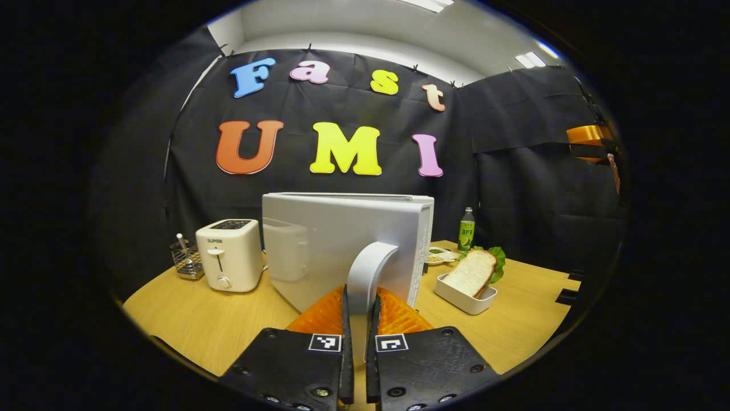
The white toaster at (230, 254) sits 28.7 cm from the camera.
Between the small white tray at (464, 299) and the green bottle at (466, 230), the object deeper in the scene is the green bottle.
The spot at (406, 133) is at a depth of 90.2 cm.
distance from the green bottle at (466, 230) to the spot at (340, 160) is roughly 64.1 cm
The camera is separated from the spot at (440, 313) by 28.5 cm.
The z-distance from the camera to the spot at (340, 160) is 81.8 cm.
